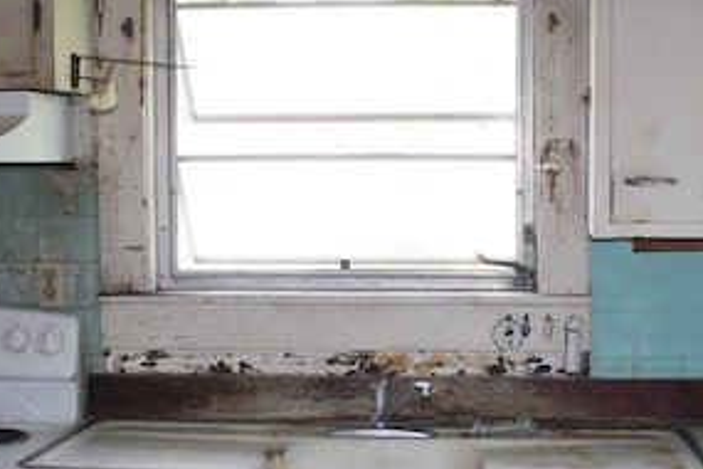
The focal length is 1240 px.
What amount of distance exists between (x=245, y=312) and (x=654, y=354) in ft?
3.40

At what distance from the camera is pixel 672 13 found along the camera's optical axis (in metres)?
2.70

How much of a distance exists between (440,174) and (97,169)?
878mm

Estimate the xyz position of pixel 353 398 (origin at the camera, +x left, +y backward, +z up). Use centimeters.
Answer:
(-1, -312, -41)

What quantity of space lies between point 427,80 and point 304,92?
1.05 ft

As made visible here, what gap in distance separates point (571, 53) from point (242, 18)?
0.85 m

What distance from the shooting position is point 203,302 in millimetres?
3186

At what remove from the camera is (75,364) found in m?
3.12

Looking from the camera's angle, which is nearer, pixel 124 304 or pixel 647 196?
pixel 647 196

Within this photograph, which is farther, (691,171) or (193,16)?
(193,16)

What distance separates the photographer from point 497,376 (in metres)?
3.07

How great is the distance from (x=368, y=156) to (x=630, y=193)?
2.51 ft

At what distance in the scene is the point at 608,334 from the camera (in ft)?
9.99

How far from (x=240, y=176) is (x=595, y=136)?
99 centimetres

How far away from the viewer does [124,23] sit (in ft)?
10.5

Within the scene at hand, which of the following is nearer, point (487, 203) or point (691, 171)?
point (691, 171)

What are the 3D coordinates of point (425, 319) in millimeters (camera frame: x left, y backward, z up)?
(-186, -3096, -214)

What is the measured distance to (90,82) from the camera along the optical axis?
318cm

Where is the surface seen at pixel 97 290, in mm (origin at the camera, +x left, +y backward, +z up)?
(651, -3237, -144)

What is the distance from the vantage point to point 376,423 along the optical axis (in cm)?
303

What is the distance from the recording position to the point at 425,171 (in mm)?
3197
